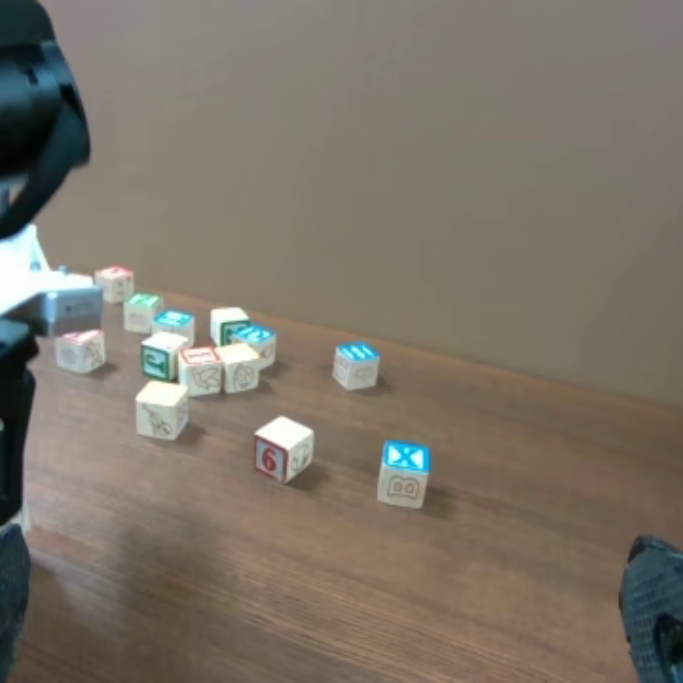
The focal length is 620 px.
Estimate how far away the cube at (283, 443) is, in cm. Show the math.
Physical size: about 4.4 cm
Edges: (283, 418), (283, 482)
Size in the image = 482 - 418 = 64 px
Distance = focal length * physical size / size in the image = 620 * 4.4 / 64 = 42.6 cm
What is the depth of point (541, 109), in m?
0.53
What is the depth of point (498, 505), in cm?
41.7
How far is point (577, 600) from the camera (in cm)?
34.5
